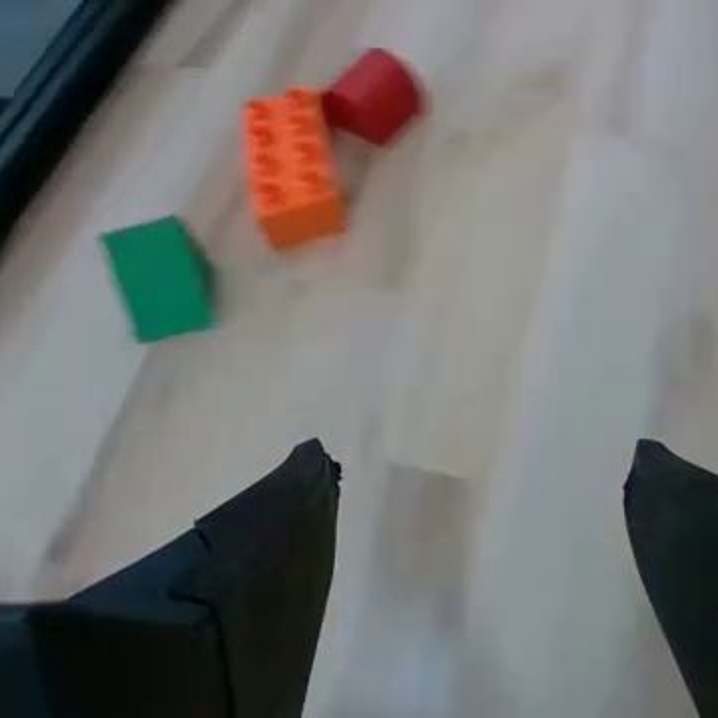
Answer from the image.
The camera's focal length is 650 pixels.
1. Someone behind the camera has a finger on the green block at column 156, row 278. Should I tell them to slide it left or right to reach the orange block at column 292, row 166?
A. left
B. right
B
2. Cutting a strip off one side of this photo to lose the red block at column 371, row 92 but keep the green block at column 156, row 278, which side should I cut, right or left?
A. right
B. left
A
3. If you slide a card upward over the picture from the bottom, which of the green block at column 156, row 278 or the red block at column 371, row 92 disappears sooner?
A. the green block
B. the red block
A
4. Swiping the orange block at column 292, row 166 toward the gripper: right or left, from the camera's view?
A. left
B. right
B
